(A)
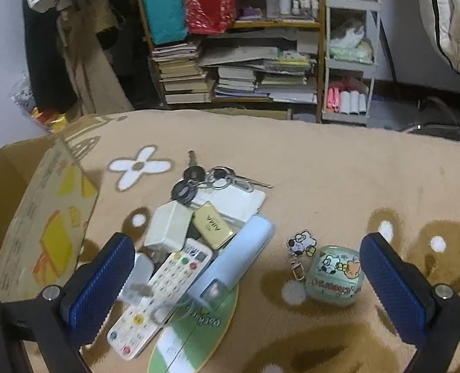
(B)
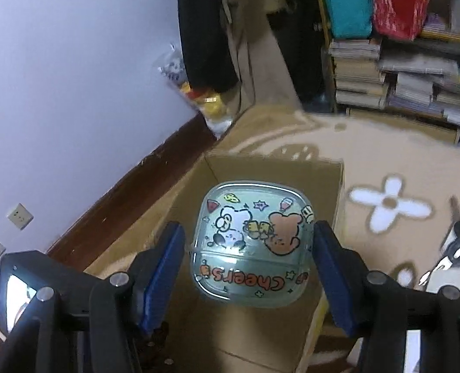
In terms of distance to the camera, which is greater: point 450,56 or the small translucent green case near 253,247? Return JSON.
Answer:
{"answer": "point 450,56"}
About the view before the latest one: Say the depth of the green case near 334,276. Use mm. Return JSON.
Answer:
{"answer_mm": 218}
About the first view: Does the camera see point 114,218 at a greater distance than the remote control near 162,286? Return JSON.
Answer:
{"answer": true}
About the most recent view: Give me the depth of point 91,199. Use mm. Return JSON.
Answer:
{"answer_mm": 1058}
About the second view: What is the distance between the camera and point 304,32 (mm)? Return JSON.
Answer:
{"answer_mm": 915}
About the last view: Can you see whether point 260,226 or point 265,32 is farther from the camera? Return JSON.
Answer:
{"answer": "point 265,32"}
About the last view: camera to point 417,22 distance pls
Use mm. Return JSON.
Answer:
{"answer_mm": 534}
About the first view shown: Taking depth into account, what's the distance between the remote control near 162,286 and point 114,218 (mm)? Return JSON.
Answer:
{"answer_mm": 124}
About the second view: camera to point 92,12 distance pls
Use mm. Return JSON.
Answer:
{"answer_mm": 745}
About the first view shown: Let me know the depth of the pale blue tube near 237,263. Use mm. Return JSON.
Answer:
{"answer_mm": 243}
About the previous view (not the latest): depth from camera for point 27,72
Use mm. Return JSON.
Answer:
{"answer_mm": 860}
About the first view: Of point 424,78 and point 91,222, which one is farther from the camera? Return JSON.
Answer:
{"answer": "point 424,78"}
